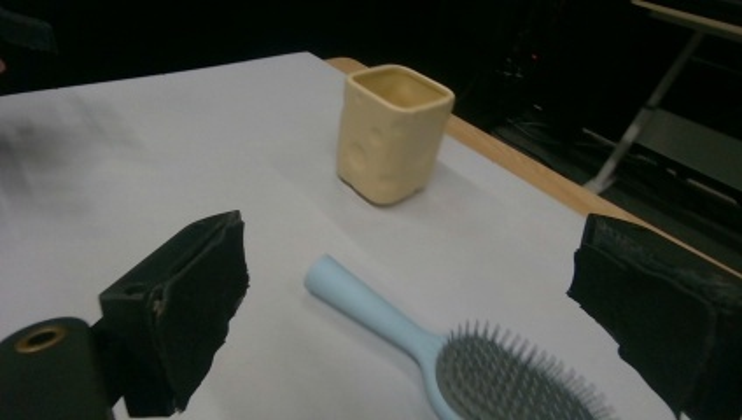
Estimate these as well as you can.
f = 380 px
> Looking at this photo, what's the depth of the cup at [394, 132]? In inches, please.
Approximately 12.9in
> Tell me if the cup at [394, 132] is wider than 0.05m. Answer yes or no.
Yes
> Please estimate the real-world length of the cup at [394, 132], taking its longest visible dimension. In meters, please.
Approximately 0.143m
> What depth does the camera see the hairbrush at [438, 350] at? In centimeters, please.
Approximately 25.7cm
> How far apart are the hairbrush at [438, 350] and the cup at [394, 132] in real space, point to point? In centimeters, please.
Approximately 17.9cm
